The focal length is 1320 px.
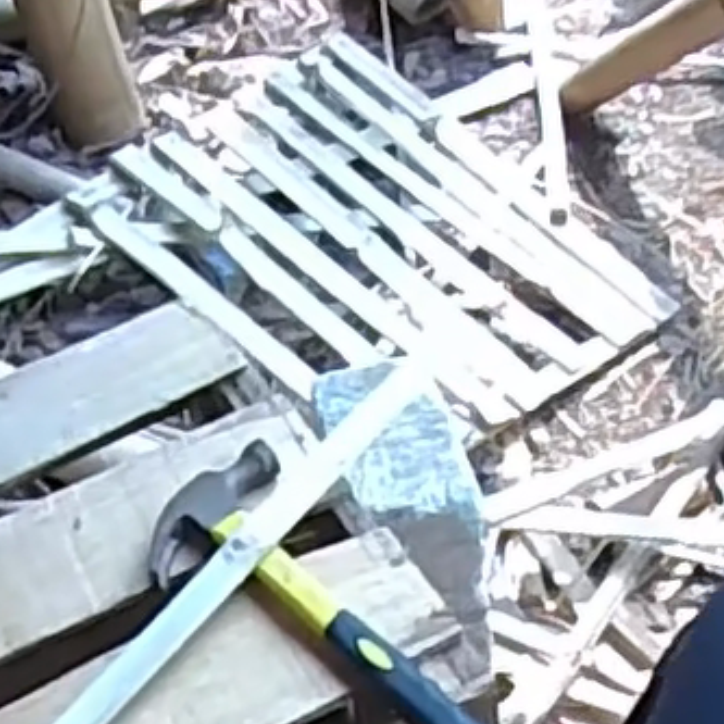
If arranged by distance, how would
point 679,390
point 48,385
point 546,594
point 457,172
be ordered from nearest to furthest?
point 48,385 → point 546,594 → point 679,390 → point 457,172

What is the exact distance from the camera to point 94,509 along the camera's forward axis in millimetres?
750

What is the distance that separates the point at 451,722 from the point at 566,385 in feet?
2.119

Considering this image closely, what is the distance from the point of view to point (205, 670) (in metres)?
0.666

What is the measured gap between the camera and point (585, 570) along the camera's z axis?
109.8cm

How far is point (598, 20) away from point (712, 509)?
2.590ft

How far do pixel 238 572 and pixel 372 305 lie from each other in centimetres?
62.2

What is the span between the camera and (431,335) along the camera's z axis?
1256 mm

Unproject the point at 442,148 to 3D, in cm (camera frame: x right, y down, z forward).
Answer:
(8.5, -22.7, 140.9)

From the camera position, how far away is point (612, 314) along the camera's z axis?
4.168 feet

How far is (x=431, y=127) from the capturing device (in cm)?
141.4

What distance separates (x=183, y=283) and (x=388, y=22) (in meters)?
0.474

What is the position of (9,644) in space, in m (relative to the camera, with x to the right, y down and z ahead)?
(-0.185, 0.149, 0.692)

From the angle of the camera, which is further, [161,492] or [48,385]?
[48,385]

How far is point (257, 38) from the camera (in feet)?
5.394

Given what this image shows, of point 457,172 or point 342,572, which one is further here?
point 457,172

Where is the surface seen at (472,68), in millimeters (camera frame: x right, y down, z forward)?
(130, -344, 1553)

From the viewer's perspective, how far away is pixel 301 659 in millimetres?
661

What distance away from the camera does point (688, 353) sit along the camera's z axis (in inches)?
49.52

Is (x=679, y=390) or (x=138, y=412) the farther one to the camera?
(x=679, y=390)

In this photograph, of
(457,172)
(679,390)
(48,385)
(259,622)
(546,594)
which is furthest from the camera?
(457,172)

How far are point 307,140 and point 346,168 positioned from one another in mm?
57

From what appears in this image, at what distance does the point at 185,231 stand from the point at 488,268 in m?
0.308
